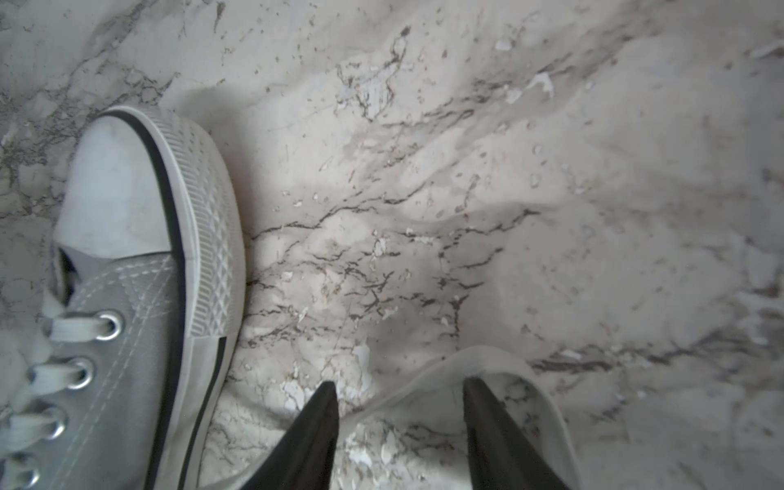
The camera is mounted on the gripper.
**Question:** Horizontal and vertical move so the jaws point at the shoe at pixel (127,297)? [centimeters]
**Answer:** left: 9.4, up: 3.0

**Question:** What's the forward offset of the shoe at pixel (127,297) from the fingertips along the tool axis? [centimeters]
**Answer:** 1.4

